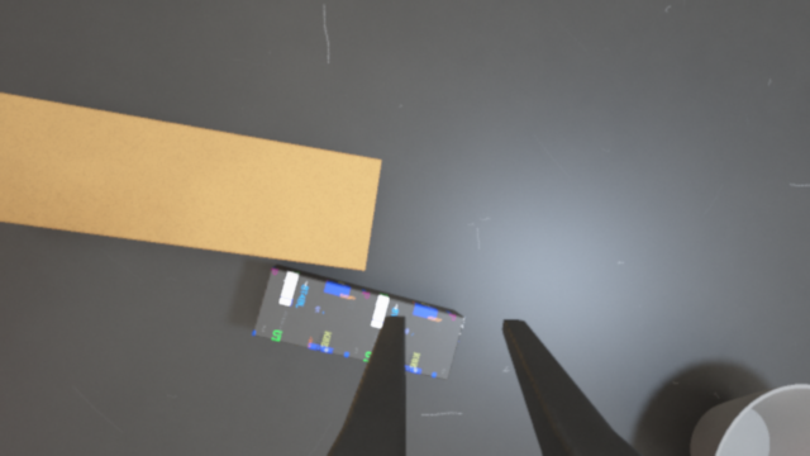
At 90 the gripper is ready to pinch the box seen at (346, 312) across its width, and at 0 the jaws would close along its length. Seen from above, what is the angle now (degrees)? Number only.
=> 14
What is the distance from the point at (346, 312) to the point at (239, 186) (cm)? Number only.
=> 9
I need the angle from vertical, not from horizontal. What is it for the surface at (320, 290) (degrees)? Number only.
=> 90
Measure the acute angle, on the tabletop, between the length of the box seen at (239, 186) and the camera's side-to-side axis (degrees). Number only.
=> 9
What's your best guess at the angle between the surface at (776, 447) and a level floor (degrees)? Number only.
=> 54
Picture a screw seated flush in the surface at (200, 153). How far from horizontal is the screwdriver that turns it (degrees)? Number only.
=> 90
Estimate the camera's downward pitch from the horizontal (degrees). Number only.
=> 81
